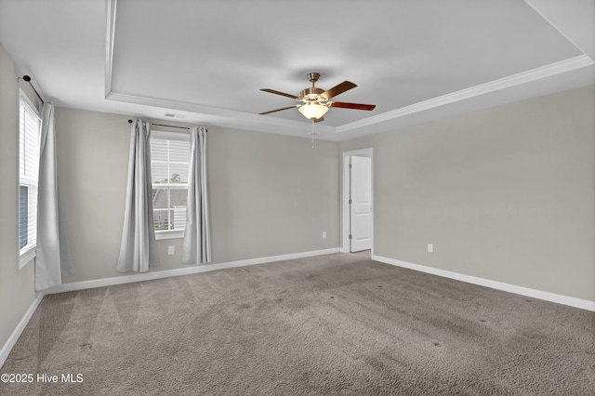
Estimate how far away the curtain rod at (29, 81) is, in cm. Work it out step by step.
Edge pixels: (18, 77), (44, 102)
Actual size ~ 36.1 cm
Size in pixels = sqrt((44 - 18)**2 + (102 - 77)**2) = 36 px
Focal length ~ 320 px
Distance = focal length * actual size / size in pixels = 320 * 36.1 / 36 = 320.9 cm
